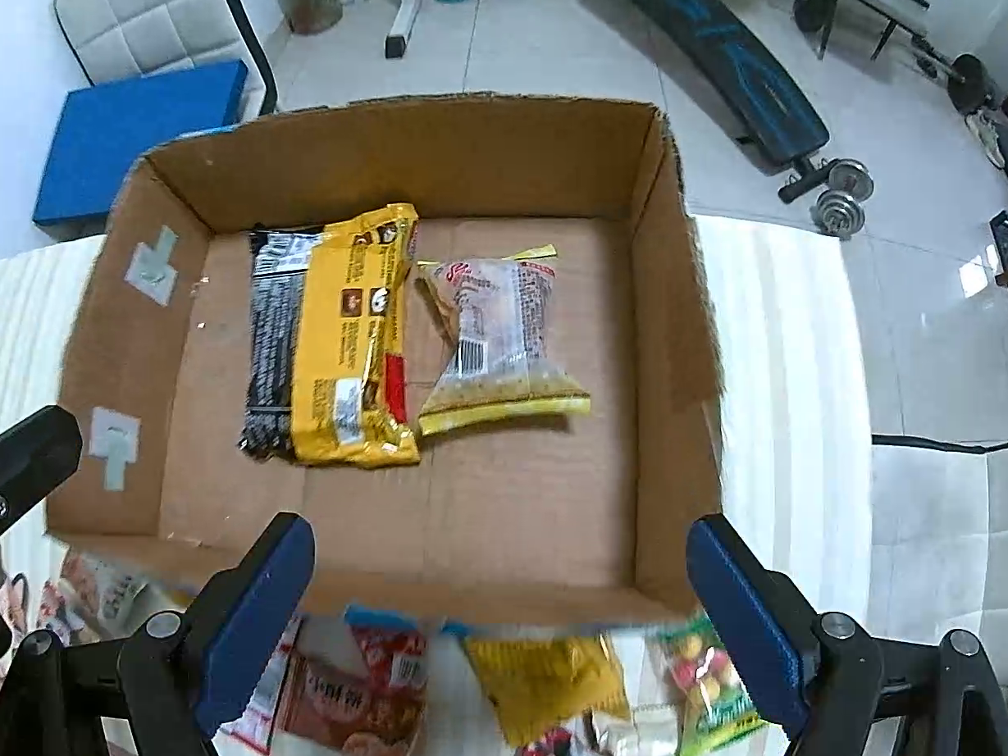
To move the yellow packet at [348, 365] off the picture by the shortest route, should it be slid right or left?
left

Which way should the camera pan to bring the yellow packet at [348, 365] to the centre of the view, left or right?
left

